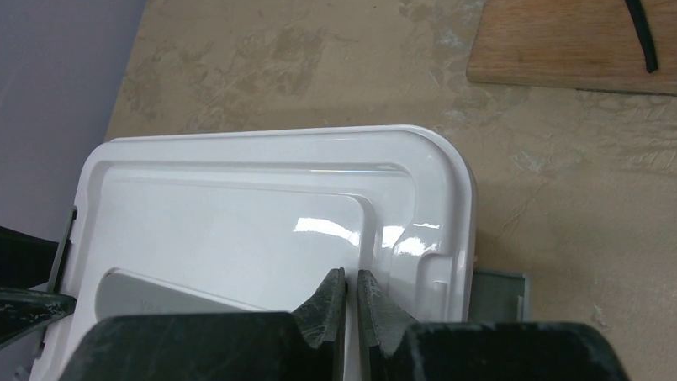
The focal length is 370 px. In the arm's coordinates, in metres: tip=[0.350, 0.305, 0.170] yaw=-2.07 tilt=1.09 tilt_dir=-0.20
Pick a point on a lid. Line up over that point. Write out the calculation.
Lid: at (224, 216)
Spot straight below the gripper: (454, 282)
Offset right in the picture ≈ -0.081 m
Offset up in the picture ≈ 0.033 m
Picture right, in the arm's axes = (cos(yaw), sin(yaw)) = (cos(-2.07), sin(-2.07)) = (-0.479, -0.878)
Picture up, in the arm's axes = (-sin(yaw), cos(yaw)) = (0.878, -0.479)
Move = offset right × picture right + offset up × picture up = -0.081 × (-0.479, -0.878) + 0.033 × (0.878, -0.479) = (0.068, 0.055) m
Goal = tip + move = (0.350, 0.305) + (0.068, 0.055) = (0.418, 0.360) m
Length of the move = √(0.068² + 0.055²) = 0.087 m
Lined up already (within 0.02 m)? 0.087 ≥ 0.02, so no
